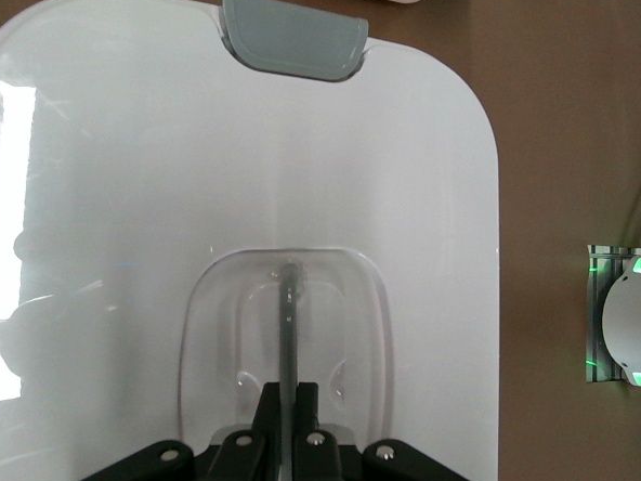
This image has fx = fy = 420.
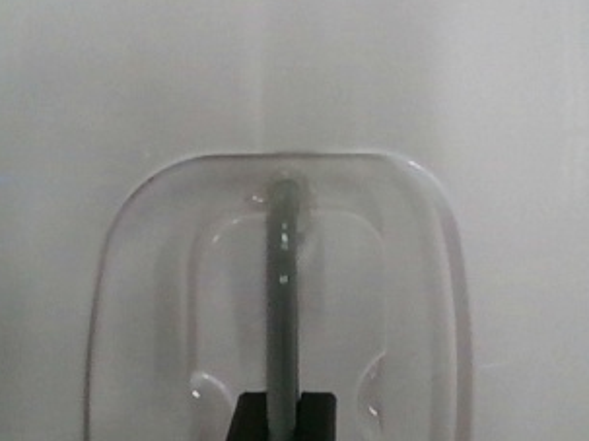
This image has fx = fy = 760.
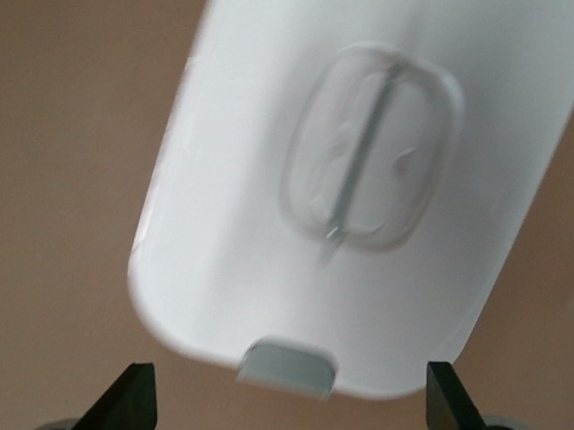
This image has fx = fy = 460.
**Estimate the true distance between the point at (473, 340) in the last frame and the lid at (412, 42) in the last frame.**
about 34.6 cm

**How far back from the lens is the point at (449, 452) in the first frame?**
about 19.1 cm

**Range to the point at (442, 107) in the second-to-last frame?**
about 19.4 cm

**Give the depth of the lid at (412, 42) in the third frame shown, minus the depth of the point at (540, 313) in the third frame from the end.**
-28.5 cm

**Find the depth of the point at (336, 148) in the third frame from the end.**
about 19.7 cm

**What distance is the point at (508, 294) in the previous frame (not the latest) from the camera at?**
about 19.6 cm

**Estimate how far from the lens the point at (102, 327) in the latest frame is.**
about 44.6 cm

